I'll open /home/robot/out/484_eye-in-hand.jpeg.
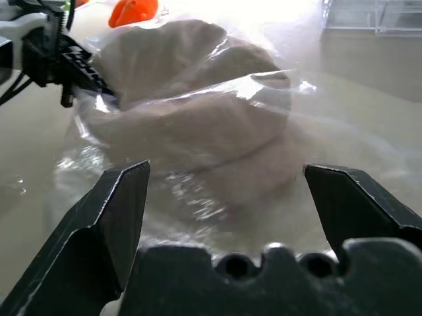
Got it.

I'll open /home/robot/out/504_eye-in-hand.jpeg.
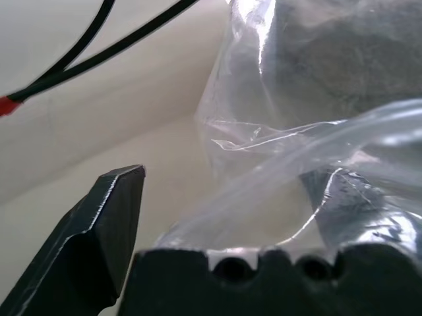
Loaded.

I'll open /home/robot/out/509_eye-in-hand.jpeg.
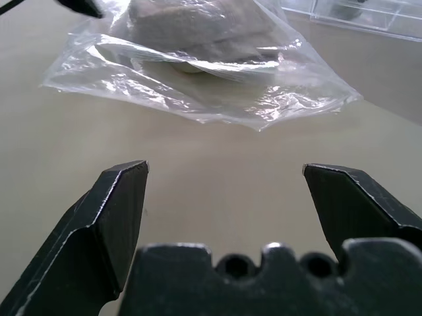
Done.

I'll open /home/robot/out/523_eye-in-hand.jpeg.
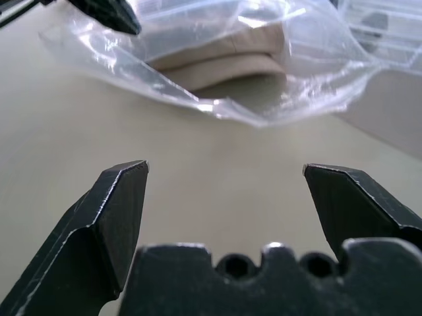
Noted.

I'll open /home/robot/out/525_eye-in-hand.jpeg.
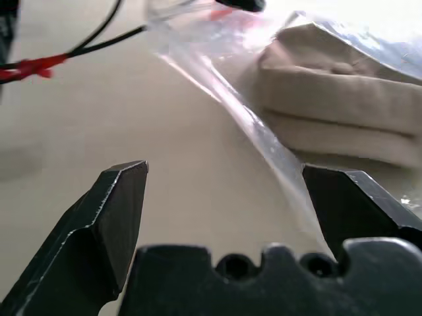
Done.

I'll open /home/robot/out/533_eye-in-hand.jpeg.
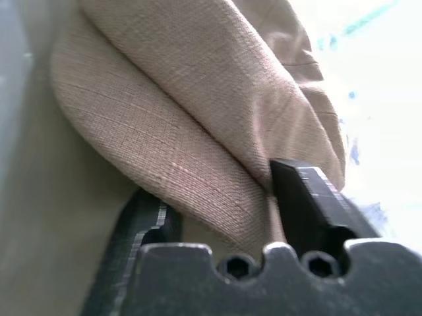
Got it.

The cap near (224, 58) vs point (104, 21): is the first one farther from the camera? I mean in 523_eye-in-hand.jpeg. Yep.
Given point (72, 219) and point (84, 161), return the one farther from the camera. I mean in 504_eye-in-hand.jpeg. point (84, 161)
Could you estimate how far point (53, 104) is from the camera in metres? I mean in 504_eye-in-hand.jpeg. 0.184
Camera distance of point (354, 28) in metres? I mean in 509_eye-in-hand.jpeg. 0.353
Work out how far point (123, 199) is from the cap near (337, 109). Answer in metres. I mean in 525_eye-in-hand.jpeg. 0.186
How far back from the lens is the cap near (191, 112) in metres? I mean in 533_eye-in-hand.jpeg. 0.083
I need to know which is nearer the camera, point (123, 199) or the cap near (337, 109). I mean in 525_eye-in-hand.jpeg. point (123, 199)
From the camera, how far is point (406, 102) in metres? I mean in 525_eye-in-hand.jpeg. 0.202
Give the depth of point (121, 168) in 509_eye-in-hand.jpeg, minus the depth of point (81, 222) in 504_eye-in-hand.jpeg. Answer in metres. 0.022
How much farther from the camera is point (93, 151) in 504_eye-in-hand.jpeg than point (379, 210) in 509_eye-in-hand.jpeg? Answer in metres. 0.095
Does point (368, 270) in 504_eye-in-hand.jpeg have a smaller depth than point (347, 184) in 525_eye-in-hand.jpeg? Yep.
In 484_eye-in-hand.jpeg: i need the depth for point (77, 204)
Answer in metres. 0.065
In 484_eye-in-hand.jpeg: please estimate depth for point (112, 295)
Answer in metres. 0.065
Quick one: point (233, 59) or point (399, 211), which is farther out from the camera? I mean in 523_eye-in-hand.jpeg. point (233, 59)
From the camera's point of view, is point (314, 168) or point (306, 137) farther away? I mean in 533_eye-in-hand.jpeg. point (306, 137)
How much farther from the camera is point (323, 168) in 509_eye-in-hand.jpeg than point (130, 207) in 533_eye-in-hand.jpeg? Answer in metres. 0.022
